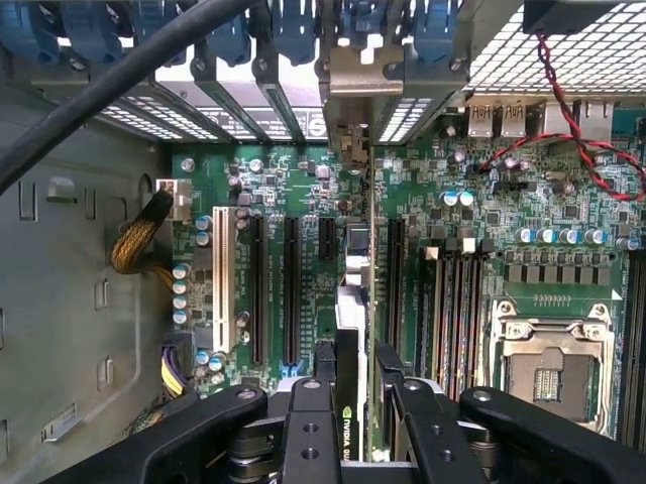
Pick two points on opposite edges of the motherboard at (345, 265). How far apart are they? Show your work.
Actual size ≈ 27.6 cm
Endpoints: (174, 249), (630, 294)
Size in pixels = √((630 - 174)² + (294 - 249)²) = 458 px
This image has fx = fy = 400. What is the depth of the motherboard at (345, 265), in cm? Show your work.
Distance from the camera = focal length × actual size / size in pixels = 400 × 27.6 / 458 = 24.1 cm
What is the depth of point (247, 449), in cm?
9.6
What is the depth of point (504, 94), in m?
0.196
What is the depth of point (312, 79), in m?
0.132
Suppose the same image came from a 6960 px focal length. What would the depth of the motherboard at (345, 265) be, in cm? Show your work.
Distance from the camera = focal length × actual size / size in pixels = 6960 × 27.6 / 458 = 419.4 cm
